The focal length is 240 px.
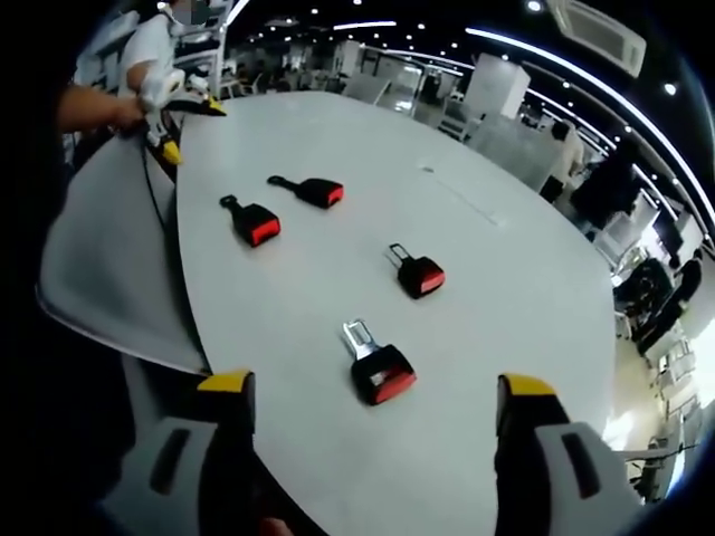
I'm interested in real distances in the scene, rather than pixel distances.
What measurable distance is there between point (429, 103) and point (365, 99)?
3069 mm

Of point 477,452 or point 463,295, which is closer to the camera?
point 477,452

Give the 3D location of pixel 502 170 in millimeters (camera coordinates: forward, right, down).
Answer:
(891, 634, -483)

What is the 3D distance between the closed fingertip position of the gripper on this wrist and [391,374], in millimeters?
82

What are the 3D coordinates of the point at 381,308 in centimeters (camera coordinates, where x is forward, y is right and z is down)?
(27.4, 1.8, 4.1)

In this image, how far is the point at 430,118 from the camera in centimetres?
332.5

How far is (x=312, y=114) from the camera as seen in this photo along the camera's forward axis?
87.1 centimetres

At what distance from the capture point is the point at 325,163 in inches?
20.00

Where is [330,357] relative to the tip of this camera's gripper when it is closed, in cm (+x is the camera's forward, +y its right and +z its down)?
(9.7, -3.9, 2.1)

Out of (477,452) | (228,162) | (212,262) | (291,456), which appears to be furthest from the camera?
(228,162)

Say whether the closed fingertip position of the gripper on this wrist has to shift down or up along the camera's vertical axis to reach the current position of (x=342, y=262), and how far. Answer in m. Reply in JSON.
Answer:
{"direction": "up", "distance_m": 0.076}

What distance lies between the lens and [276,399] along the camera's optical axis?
0.18 m

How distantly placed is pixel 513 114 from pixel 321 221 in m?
4.96

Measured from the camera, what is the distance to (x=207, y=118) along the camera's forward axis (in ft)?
2.50

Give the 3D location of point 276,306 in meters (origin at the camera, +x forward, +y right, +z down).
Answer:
(0.247, -0.099, 0.036)

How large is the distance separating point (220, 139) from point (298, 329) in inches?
28.14

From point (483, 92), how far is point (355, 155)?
4.57m

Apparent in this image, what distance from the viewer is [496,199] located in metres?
0.60

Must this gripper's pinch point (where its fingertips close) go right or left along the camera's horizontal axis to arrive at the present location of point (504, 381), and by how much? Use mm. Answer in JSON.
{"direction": "right", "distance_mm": 63}

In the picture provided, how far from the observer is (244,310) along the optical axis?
0.23 meters

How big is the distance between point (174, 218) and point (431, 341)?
1.539 ft

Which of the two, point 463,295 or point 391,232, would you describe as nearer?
point 463,295

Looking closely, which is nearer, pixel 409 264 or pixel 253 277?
pixel 253 277

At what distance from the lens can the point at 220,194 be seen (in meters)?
0.36

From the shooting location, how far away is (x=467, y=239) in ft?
1.34

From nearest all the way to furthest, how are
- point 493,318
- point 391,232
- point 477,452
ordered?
point 477,452
point 493,318
point 391,232

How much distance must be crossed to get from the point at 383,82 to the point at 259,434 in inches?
75.84
